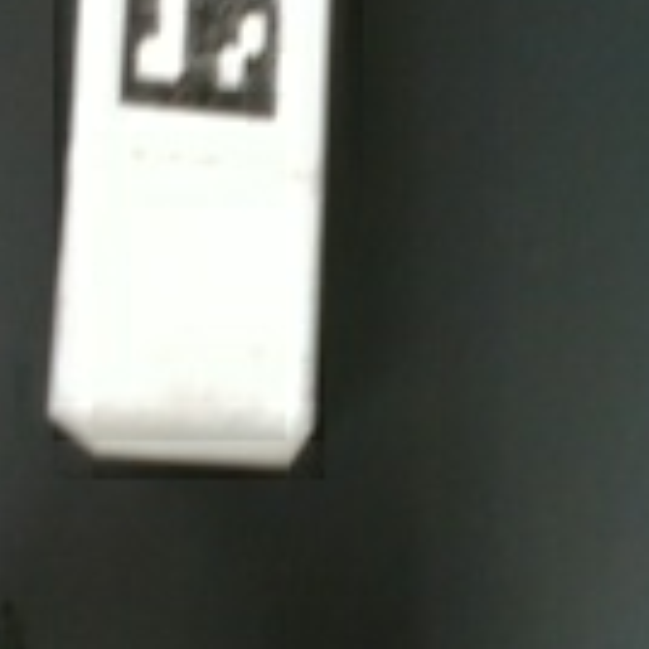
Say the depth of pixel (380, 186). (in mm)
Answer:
127
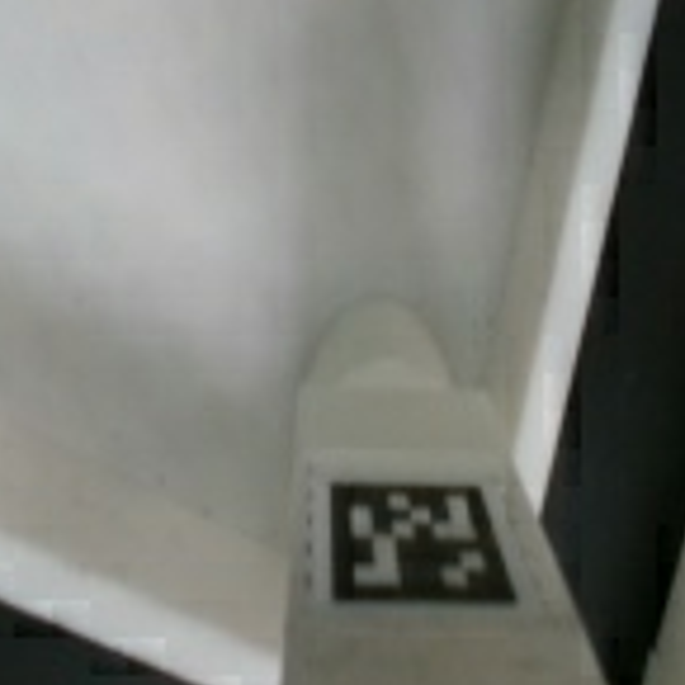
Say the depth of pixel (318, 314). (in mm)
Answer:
151
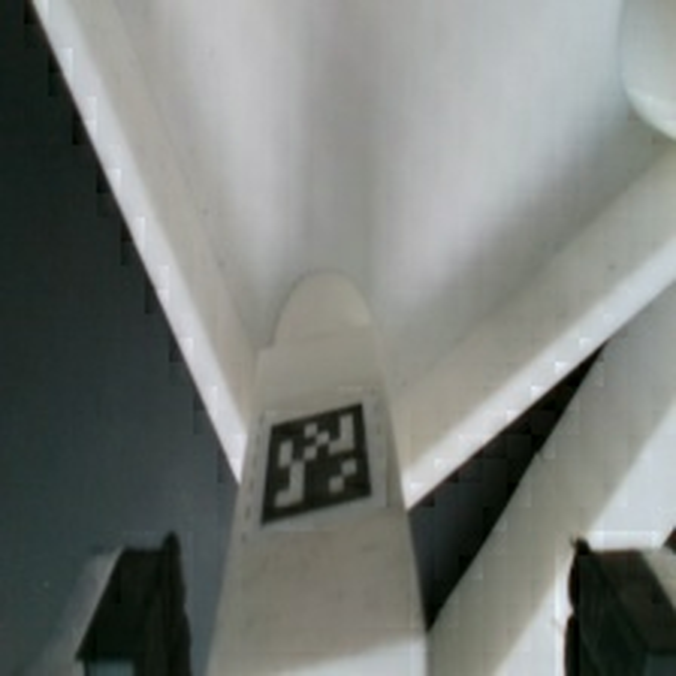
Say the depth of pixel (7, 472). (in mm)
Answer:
160
